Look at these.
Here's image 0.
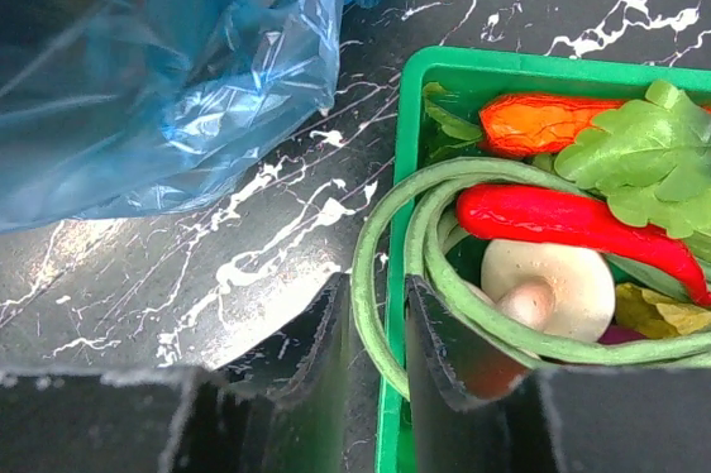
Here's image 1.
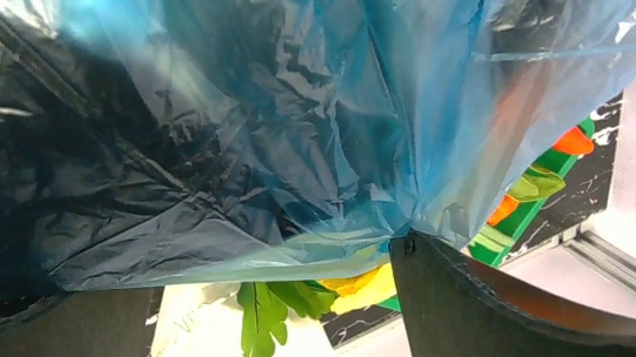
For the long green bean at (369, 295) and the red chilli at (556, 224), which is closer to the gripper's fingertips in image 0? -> long green bean
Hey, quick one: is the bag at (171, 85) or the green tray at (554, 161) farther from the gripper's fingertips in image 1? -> green tray
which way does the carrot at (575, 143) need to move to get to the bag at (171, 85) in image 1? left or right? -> left
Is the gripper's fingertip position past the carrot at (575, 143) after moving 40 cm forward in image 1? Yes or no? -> Yes
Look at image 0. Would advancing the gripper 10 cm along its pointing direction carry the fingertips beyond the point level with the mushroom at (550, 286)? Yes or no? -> Yes
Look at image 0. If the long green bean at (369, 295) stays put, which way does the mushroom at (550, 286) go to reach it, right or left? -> left
